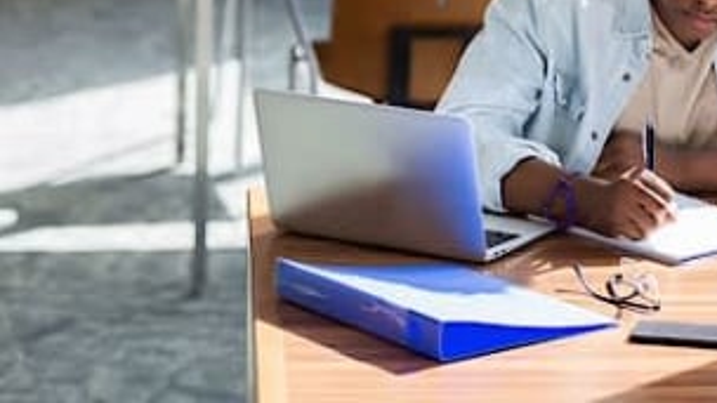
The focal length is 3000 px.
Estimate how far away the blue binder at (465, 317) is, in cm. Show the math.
Opposite edges: (303, 308), (608, 317)
Actual size ≈ 30.9 cm
Apparent size = √((608 − 303)² + (317 − 308)²) = 305 px
Distance from the camera = focal length × actual size / apparent size = 3000 × 30.9 / 305 = 303.9 cm
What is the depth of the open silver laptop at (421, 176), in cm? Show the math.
Opposite edges: (263, 174), (551, 225)
Actual size ≈ 31.7 cm
Apparent size = √((551 − 263)² + (225 − 174)²) = 292 px
Distance from the camera = focal length × actual size / apparent size = 3000 × 31.7 / 292 = 325.7 cm
